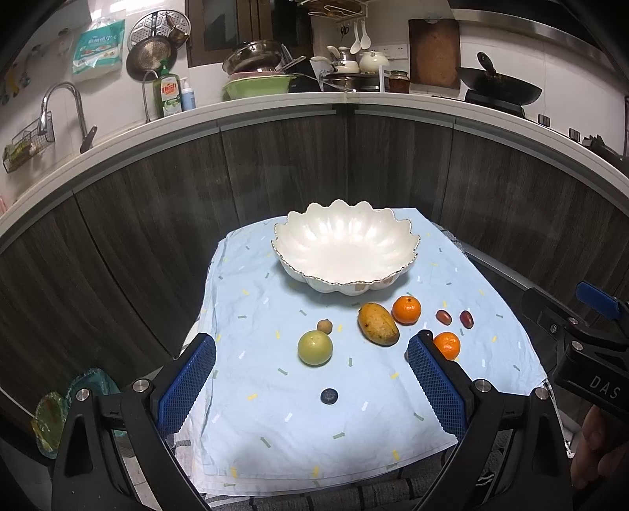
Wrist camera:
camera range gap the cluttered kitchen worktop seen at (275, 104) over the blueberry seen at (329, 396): 26.6 centimetres
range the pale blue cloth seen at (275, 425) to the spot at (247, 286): 26.2 centimetres
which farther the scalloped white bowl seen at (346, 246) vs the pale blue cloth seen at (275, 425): the scalloped white bowl
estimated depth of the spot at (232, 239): 57.2 centimetres
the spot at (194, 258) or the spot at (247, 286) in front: the spot at (247, 286)
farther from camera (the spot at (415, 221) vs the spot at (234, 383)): the spot at (415, 221)
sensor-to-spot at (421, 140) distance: 55.2 centimetres
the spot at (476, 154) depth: 44.4 centimetres
